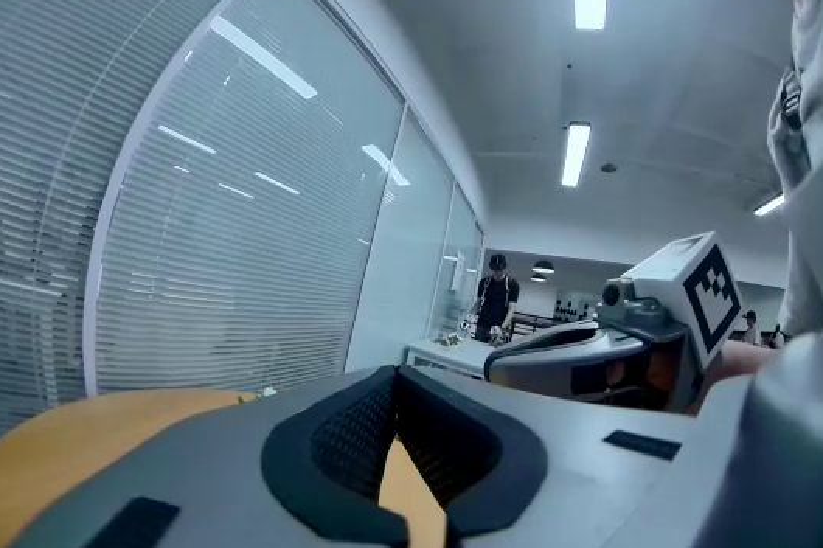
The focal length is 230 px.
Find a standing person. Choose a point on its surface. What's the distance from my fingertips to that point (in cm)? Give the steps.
Where the fingertips would meet: at (410, 362), depth ≈ 11.0 cm
Standing person: at (497, 294), depth ≈ 269.0 cm
Ahead = object depth - fingertip depth = 269.0 - 11.0 = 258.0 cm
Right of the fingertips ≈ 124.3 cm
Down from the fingertips ≈ 42.7 cm
Distance = sqrt(ahead^2 + right^2 + down^2) = sqrt(258.0^2 + 124.3^2 + 42.7^2) = 289.5 cm
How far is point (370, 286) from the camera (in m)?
1.42
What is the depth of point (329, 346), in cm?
115.9
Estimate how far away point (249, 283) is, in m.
0.79
